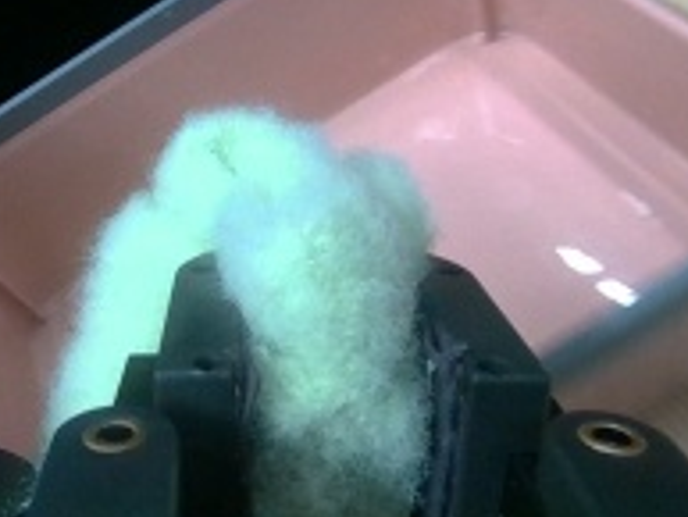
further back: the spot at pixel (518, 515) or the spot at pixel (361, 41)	spot at pixel (361, 41)
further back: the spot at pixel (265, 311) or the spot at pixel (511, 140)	spot at pixel (511, 140)
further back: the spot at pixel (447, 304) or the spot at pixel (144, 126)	spot at pixel (144, 126)
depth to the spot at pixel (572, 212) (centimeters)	28.6
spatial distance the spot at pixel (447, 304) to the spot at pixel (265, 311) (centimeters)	2.1
